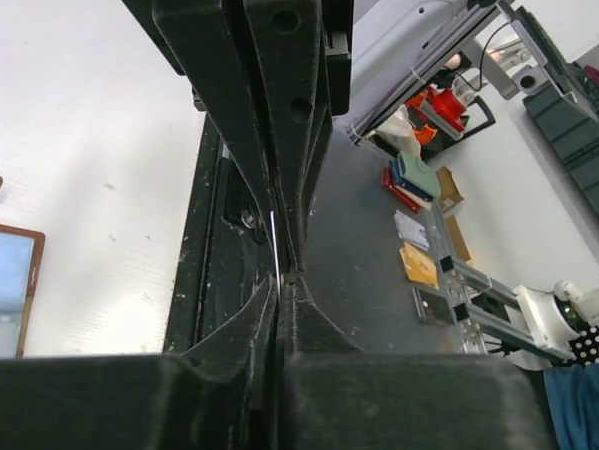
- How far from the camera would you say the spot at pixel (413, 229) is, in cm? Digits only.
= 81.5
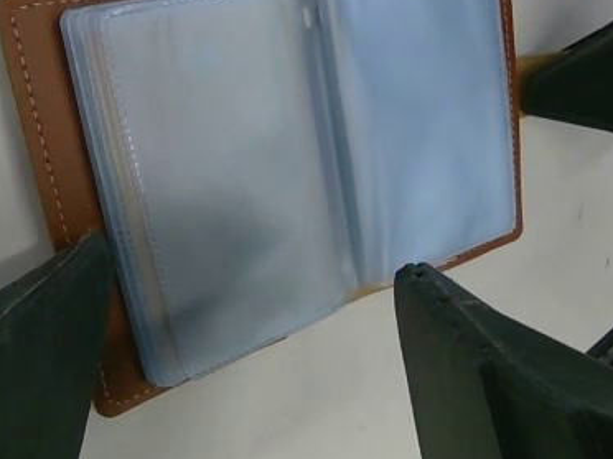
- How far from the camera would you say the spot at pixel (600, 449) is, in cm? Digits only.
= 6.1
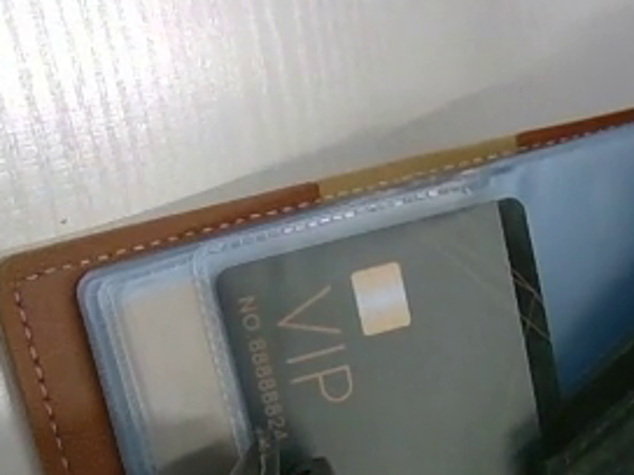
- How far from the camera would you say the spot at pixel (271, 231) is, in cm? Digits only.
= 14.6
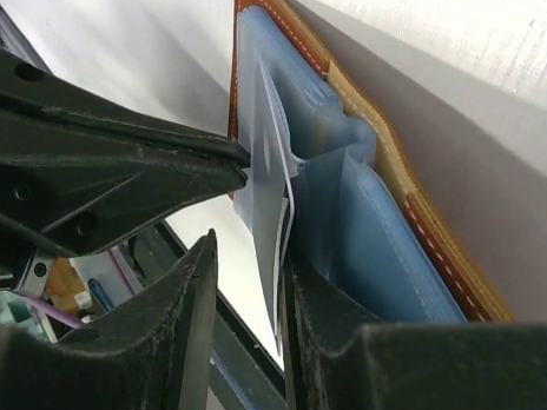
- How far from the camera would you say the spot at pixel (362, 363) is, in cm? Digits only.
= 3.7
